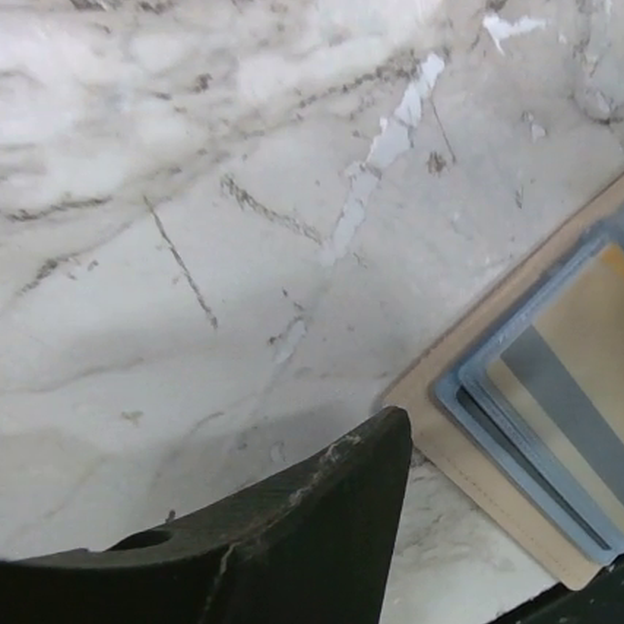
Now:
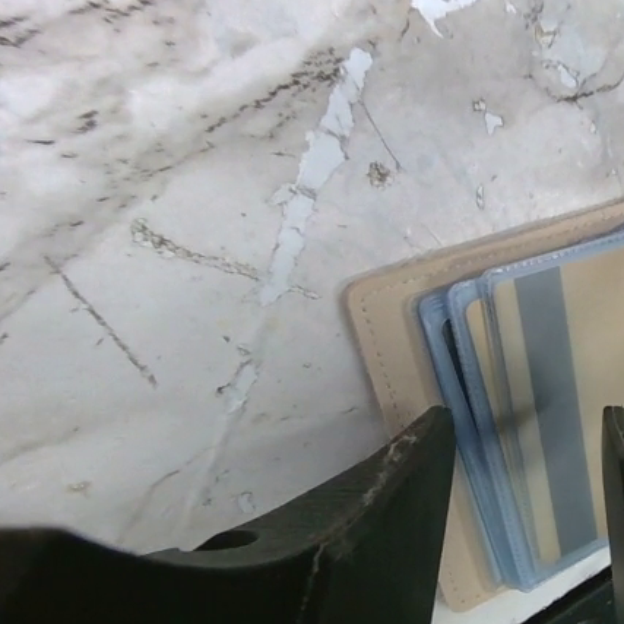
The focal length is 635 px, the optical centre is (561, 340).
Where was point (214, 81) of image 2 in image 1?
[311, 64]
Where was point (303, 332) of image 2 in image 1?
[352, 296]
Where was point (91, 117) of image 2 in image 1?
[205, 80]
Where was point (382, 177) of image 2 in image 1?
[439, 166]
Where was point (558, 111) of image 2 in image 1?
[593, 131]
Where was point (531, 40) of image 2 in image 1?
[576, 67]
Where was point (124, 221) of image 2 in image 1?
[216, 174]
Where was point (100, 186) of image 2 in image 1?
[201, 140]
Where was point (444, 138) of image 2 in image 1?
[496, 140]
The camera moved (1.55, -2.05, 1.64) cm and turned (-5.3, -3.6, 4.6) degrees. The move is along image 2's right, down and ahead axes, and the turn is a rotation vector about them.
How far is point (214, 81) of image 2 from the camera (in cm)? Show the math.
Match in image 1: (311, 64)
Lens distortion: small
Without the rotation = (311, 64) rotated by (5.3, 3.6, -4.6) degrees = (322, 19)
Shift in x = 322 - 214 = 108 px
Pixels from centre = 322 - 561 = -239 px
Depth = (focal length * move right - pixels from centre * move ahead) / shift = (635 * 1.55 - (-239) * 1.64) / 108 = (984.25 - (-391.96)) / 108 = 1376.21 / 108 = 12.7 cm
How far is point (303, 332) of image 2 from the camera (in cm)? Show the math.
Match in image 1: (352, 296)
Lens distortion: small
Without the rotation = (352, 296) rotated by (5.3, 3.6, -4.6) degrees = (388, 253)
Shift in x = 388 - 303 = 85 px
Pixels from centre = 388 - 561 = -173 px
Depth = (focal length * move right - pixels from centre * move ahead) / shift = (635 * 1.55 - (-173) * 1.64) / 85 = (984.25 - (-283.72)) / 85 = 1267.97 / 85 = 14.9 cm
